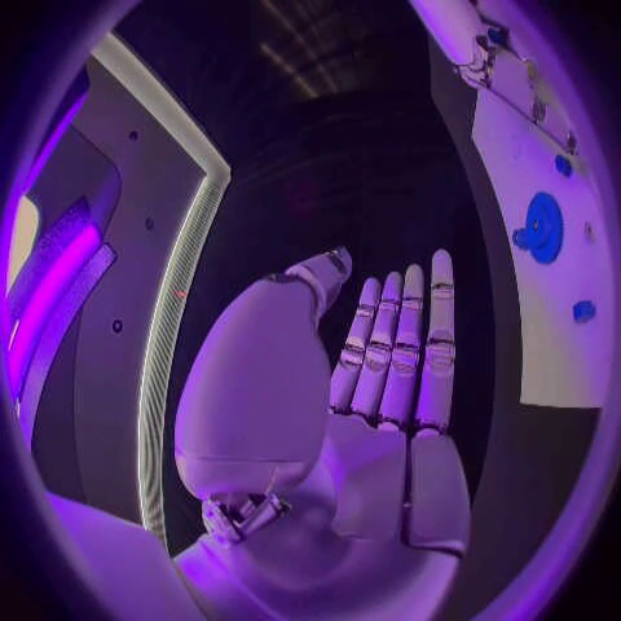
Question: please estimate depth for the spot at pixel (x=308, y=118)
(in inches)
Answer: It's about 41.3 inches away.

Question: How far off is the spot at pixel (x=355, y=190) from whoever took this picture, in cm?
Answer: I'd say 70.6 centimeters.

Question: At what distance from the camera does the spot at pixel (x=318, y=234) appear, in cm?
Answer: 72.6 centimeters from the camera.

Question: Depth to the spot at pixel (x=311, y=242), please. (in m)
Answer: Somewhere near 0.733 meters.

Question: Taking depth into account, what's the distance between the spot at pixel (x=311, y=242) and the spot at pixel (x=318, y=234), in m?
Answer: About 0.043 meters, straight-line.

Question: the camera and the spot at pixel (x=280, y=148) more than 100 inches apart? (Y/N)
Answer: N

